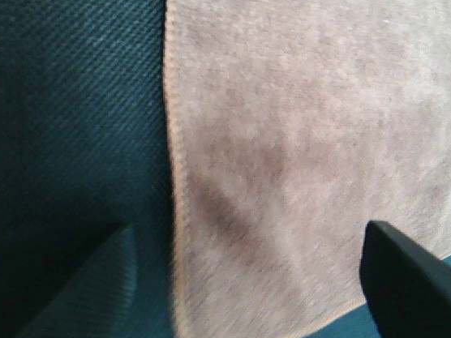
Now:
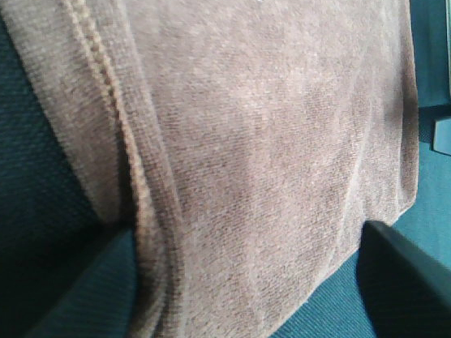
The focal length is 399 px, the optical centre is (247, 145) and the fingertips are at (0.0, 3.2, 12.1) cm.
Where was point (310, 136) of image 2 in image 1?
[420, 138]
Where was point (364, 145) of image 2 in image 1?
out of view
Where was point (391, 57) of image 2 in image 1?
out of view
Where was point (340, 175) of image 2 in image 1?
[445, 177]
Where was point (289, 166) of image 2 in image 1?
[402, 160]
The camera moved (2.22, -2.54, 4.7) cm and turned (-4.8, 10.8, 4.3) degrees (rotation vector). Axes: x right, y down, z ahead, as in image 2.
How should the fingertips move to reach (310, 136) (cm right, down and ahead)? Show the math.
In image 1: (420, 138)
Lens distortion: small
Without the rotation = (420, 138) rotated by (4.8, -10.8, -4.3) degrees = (335, 96)
Disparity in y = 96 - 136 = -40 px
Pixels from centre = 96 - 145 = -49 px
Depth = (focal length * move down - pixels from centre * move ahead) / disparity = (399 * (-2.54) - (-49) * 4.7) / (-40) = (-1013.46 - (-230.3)) / (-40) = -783.16 / (-40) = 19.6 cm
Right of the camera = (x - centre x) * depth / focal length = (310 - 247) * 19.6 / 399 = 3.1 cm
Down from the camera = (y - centre y) * depth / focal length = (136 - 145) * 19.6 / 399 = -0.4 cm
Offset = (right, down, depth) - fingertips = (3.1, -0.4, 19.6) - (0.0, 3.2, 12.1) = (3.1, -3.6, 7.5) cm
Would the fingertips close on that exact spot? no
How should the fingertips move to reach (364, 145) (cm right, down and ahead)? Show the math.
In image 1: out of view, so can't triangulate
Depth ≈ 24.9 cm
Right of the camera = (x - centre x) * depth / focal length = (364 - 247) * 24.9 / 399 = 7.3 cm
Down from the camera = (y - centre y) * depth / focal length = (145 - 145) * 24.9 / 399 = 0.0 cm
Offset = (right, down, depth) - fingertips = (7.3, 0.0, 24.9) - (0.0, 3.2, 12.1) = (7.3, -3.2, 12.8) cm
Would the fingertips close on that exact spot? no
